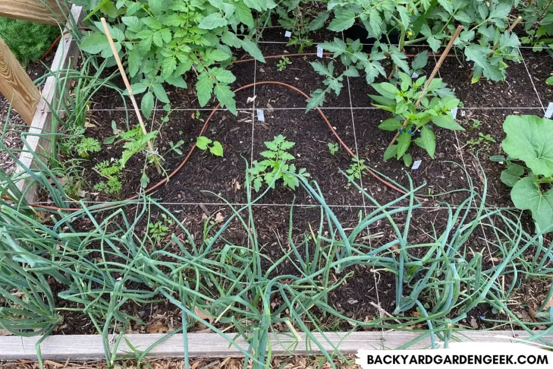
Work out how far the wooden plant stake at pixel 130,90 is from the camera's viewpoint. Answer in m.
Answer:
The camera depth at the wooden plant stake at pixel 130,90 is 1.05 m.
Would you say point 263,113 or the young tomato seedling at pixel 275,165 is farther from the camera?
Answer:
Between point 263,113 and the young tomato seedling at pixel 275,165, the more distant from the lens is point 263,113.
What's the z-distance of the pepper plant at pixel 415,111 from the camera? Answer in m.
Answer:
In this image, the depth of the pepper plant at pixel 415,111 is roughly 1.17 m.
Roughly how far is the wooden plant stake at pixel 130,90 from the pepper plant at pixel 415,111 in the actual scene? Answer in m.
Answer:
The distance separating the wooden plant stake at pixel 130,90 and the pepper plant at pixel 415,111 is roughly 0.78 m.
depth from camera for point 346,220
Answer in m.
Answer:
The camera is separated from point 346,220 by 1.20 m.
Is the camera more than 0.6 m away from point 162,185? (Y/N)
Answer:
Y
